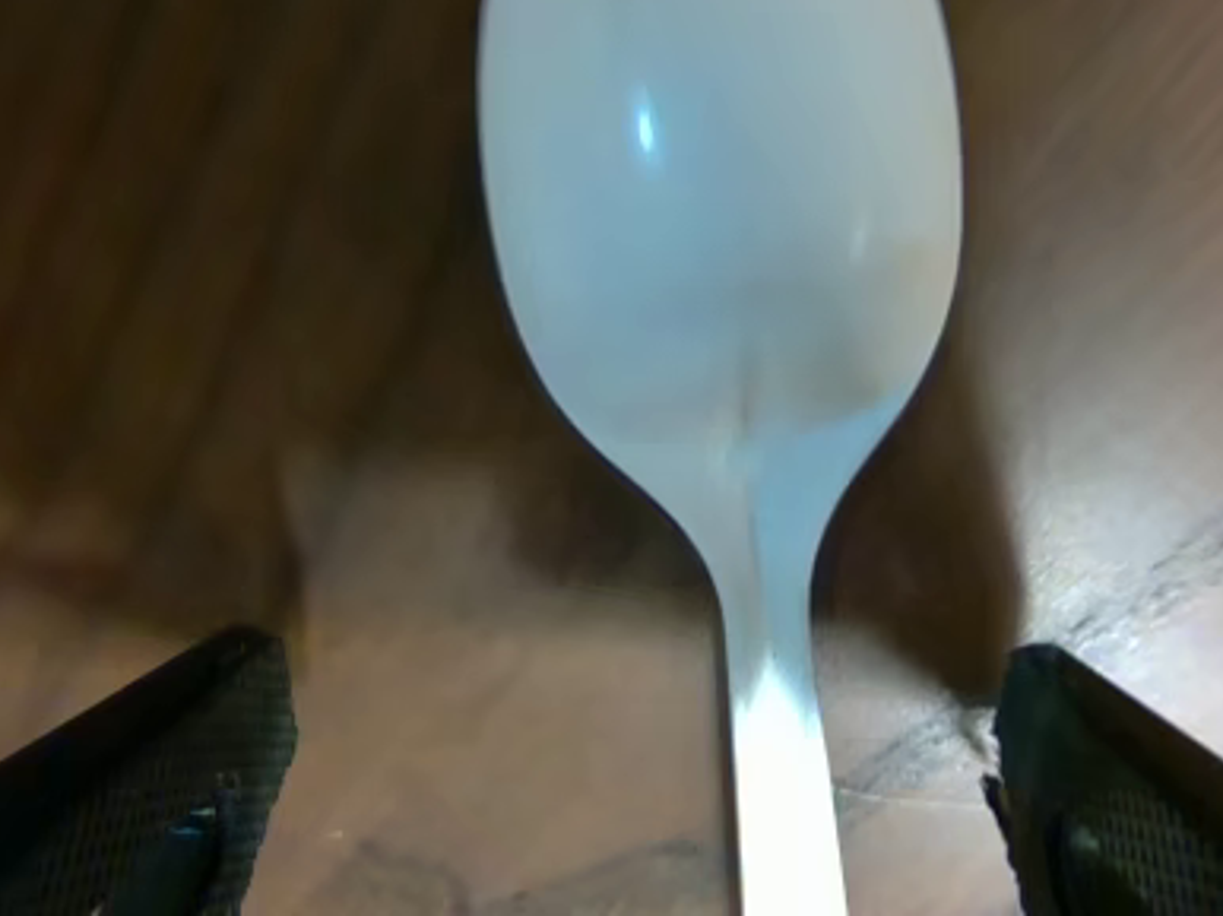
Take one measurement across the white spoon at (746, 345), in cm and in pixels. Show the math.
Physical size ≈ 3.4 cm
Edges: (527, 345), (933, 345)
Size in pixels = 933 - 527 = 406 px
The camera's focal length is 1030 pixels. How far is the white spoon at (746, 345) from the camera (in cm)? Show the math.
Depth = focal length * physical size / size in pixels = 1030 * 3.4 / 406 = 8.6 cm
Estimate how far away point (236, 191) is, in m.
0.09
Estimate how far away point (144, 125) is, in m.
0.08
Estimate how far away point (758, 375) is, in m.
0.09
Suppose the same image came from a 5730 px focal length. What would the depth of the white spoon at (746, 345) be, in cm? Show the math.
Depth = focal length * physical size / size in pixels = 5730 * 3.4 / 406 = 48.0 cm
